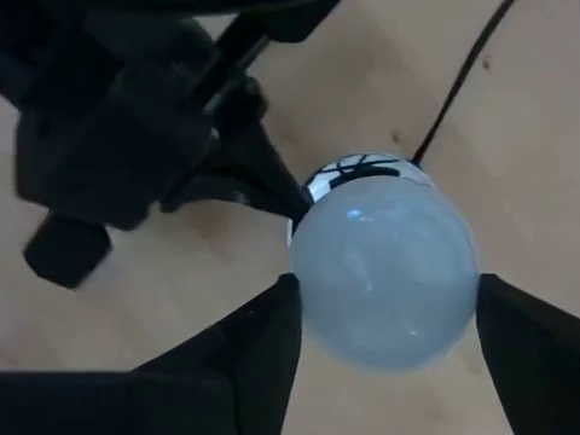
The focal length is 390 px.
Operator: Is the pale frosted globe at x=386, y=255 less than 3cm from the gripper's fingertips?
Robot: Yes
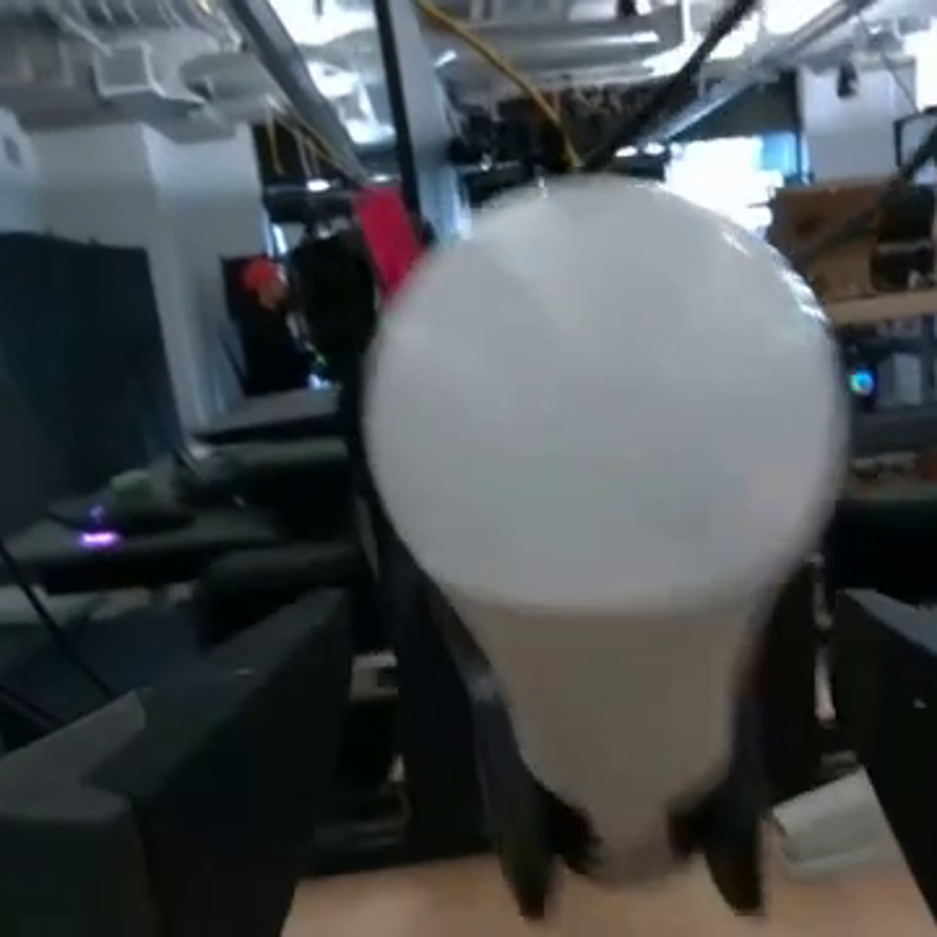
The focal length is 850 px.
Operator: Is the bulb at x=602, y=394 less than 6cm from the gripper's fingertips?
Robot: Yes
